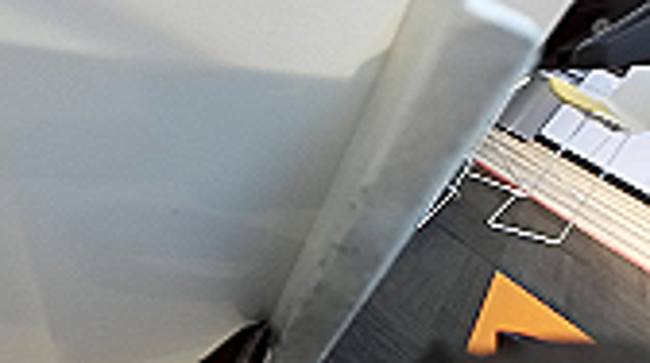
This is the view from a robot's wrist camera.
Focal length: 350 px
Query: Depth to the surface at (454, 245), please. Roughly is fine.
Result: 182 centimetres
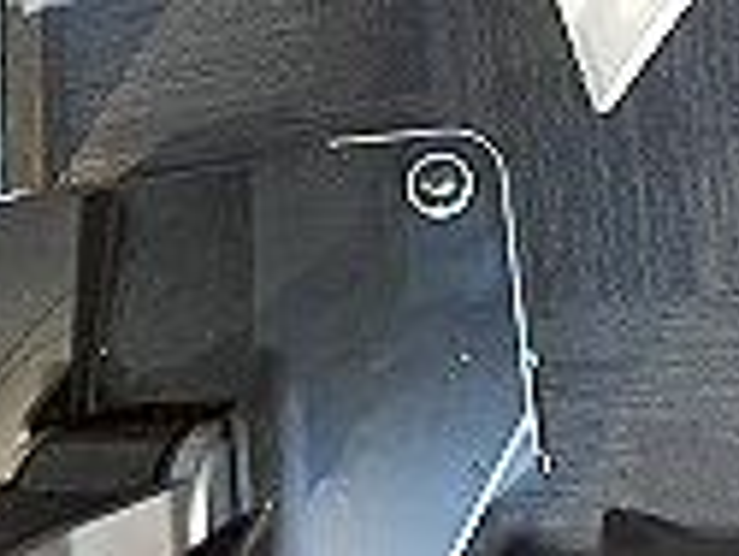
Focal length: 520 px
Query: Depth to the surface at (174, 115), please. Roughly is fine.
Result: 81 centimetres
